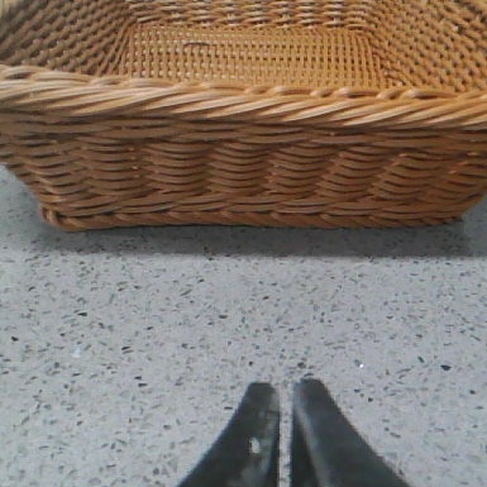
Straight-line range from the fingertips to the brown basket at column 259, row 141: 4.6 inches.
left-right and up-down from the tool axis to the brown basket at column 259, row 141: Left: 0.2 inches; up: 1.7 inches.
